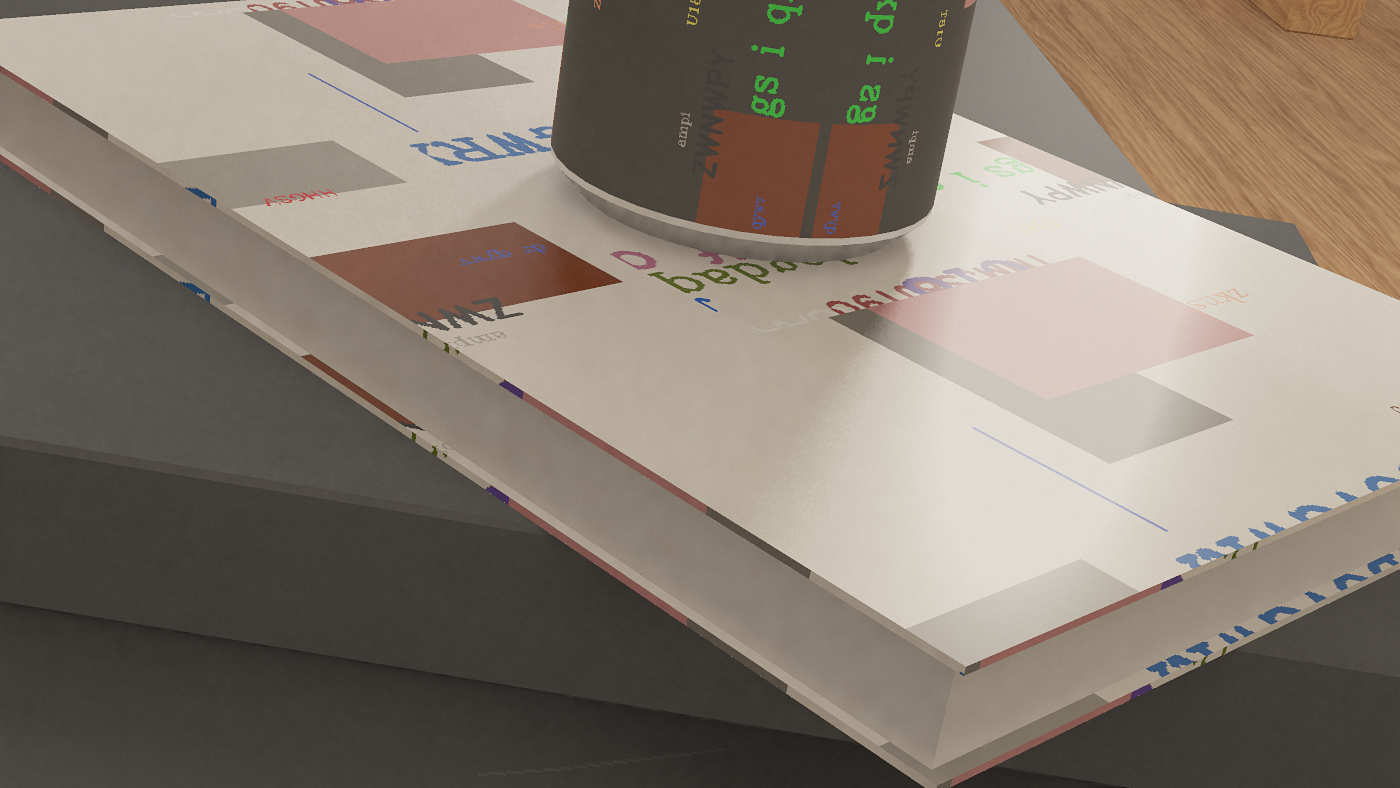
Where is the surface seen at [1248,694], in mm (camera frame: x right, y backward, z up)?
(60, -239, -33)

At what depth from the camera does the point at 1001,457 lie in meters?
0.238

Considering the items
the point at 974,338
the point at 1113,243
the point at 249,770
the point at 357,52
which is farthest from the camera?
the point at 357,52

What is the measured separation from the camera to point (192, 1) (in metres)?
0.471

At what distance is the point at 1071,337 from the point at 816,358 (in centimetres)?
3.8

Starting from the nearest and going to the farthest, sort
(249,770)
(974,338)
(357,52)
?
(249,770) → (974,338) → (357,52)

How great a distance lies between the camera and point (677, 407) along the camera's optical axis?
236mm

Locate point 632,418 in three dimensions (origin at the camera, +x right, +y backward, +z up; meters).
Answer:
(-0.007, -0.232, -0.003)

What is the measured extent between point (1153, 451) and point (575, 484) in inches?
2.58

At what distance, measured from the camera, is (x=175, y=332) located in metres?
0.267

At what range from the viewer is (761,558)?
0.704ft

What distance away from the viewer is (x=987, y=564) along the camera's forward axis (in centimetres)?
21.4

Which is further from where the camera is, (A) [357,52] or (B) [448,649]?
(A) [357,52]

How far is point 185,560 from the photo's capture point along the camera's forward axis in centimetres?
24.1

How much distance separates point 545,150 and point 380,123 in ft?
0.077

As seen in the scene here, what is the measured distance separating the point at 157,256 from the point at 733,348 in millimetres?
82

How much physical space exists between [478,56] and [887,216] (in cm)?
9.1

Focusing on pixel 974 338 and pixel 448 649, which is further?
pixel 974 338

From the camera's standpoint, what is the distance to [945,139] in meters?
0.290

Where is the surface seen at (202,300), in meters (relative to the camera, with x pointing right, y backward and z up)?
(-0.063, -0.277, 0.012)

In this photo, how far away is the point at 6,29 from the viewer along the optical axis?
32.0cm

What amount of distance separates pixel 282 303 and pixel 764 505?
0.079 meters

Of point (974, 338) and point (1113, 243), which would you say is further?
point (1113, 243)
